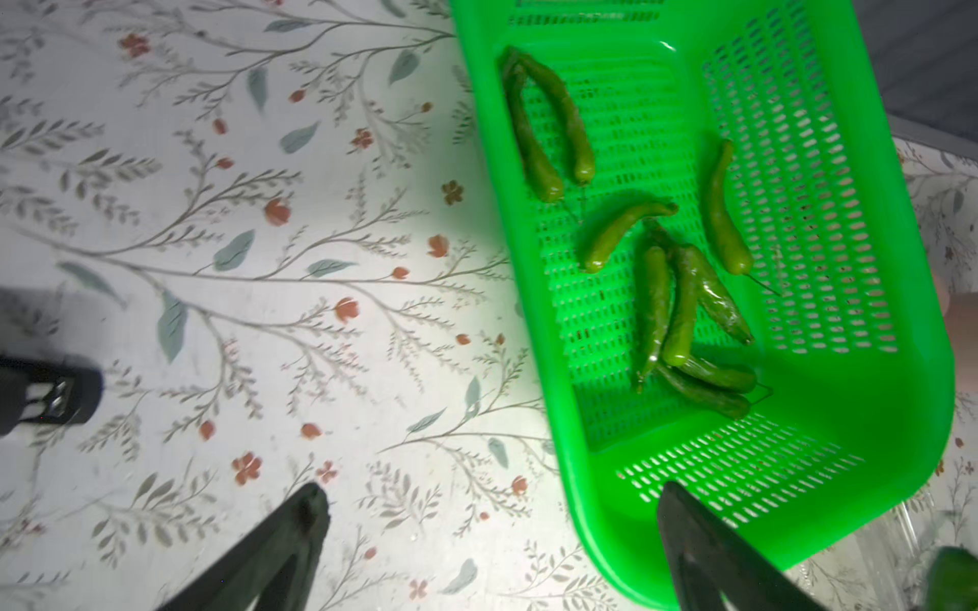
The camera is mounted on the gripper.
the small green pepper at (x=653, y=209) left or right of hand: Right
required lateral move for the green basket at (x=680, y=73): Right
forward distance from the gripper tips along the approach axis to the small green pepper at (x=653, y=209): 20.8 centimeters
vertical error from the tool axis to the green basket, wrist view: Up: 12.3 centimeters
